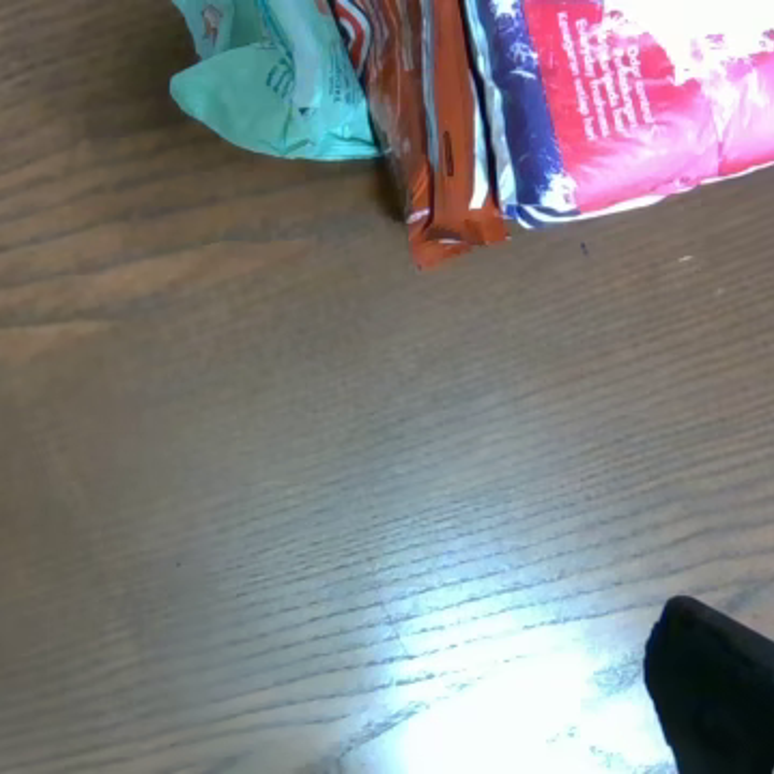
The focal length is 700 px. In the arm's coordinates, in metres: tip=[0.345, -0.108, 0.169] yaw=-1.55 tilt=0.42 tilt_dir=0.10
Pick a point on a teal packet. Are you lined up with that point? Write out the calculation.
Teal packet: at (269, 89)
Going straight down, the gripper lands at: (322, 458)
Error right in the picture ≈ -0.018 m
Error up in the picture ≈ 0.125 m
Picture right, in the arm's axes = (cos(yaw), sin(yaw)) = (cos(-1.55), sin(-1.55)) = (0.021, -1.000)
Picture up, in the arm's axes = (-sin(yaw), cos(yaw)) = (1.000, 0.021)
Move = error right × picture right + error up × picture up = -0.018 × (0.021, -1.000) + 0.125 × (1.000, 0.021) = (0.125, 0.021) m
New position = tip + move = (0.345, -0.108) + (0.125, 0.021) = (0.470, -0.087) m
Length of the move = √(0.125² + 0.021²) = 0.127 m
Lined up (within 0.02 m)? 0.127 ≥ 0.02, so no
